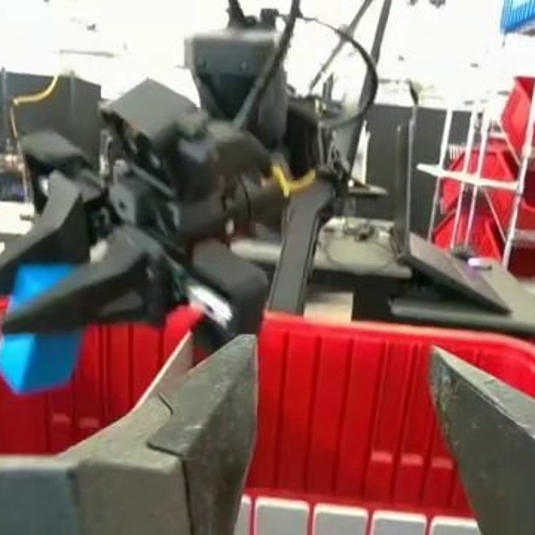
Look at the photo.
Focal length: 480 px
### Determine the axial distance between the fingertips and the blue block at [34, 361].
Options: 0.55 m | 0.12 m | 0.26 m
0.12 m

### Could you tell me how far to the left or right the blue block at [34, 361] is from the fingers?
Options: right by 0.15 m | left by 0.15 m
left by 0.15 m

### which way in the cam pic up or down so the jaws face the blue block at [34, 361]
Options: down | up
down

